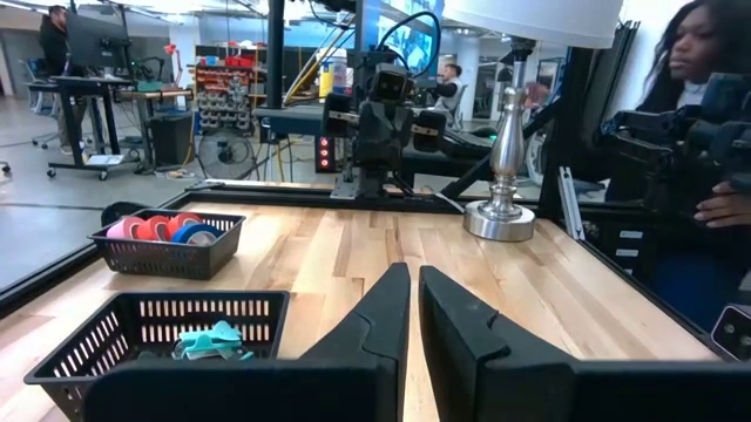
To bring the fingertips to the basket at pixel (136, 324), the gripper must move 20.1 centimeters left, 12.7 centimeters down and 15.2 centimeters forward.
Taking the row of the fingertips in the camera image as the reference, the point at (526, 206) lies above it.
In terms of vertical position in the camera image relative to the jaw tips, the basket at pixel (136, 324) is further down.
